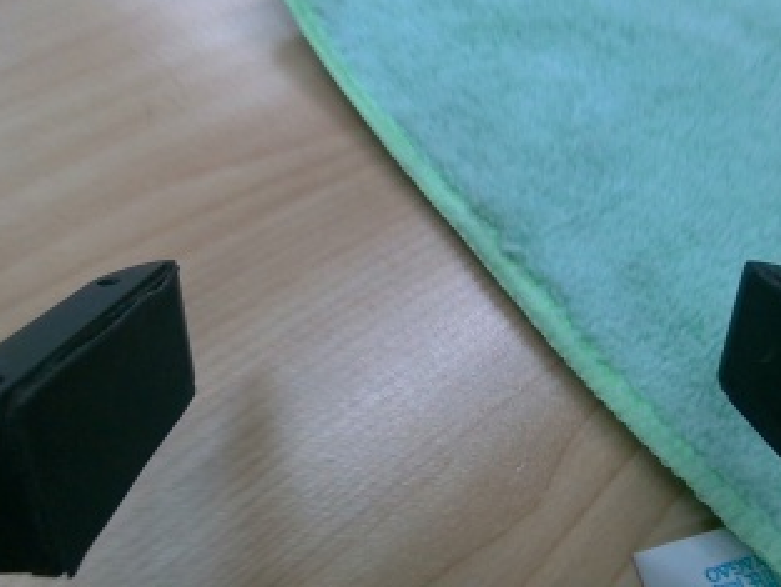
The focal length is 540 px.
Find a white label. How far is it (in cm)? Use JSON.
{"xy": [697, 563], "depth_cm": 10.2}
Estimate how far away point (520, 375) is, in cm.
11.8
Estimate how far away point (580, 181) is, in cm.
14.0
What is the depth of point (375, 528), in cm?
10.4
